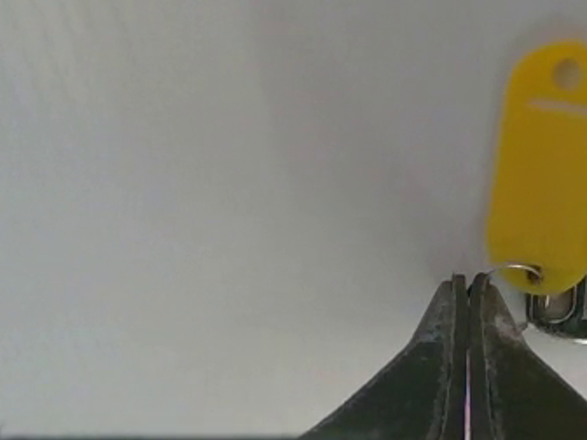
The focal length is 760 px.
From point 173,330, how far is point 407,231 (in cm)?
5.8

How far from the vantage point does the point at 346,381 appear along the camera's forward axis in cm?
16.7

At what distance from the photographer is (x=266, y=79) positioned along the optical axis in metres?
0.159

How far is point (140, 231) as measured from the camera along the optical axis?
175mm

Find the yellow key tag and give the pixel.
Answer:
(554, 165)

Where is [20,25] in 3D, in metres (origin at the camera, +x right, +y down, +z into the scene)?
(-0.055, -0.041, 0.174)

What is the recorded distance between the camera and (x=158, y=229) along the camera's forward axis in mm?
173

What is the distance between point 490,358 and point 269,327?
7.7 centimetres

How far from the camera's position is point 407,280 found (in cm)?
15.8

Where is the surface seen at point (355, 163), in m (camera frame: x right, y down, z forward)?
(0.013, -0.012, 0.156)

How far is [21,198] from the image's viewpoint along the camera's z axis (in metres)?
0.182

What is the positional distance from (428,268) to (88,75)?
0.268 feet

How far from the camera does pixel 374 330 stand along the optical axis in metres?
0.163

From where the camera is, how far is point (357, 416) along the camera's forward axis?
0.085 meters

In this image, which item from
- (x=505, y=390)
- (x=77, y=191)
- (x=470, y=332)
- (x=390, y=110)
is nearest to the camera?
(x=505, y=390)

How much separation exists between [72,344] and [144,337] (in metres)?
0.017

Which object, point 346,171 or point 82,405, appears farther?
point 82,405

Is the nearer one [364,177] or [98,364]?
[364,177]
